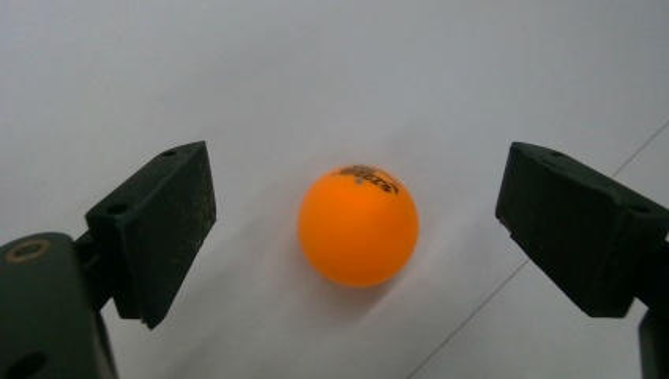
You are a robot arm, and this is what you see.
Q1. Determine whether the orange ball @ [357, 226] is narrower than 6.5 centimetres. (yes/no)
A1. yes

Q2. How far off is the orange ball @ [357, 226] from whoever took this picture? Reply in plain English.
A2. The orange ball @ [357, 226] has a depth from the camera of 9.7 centimetres.

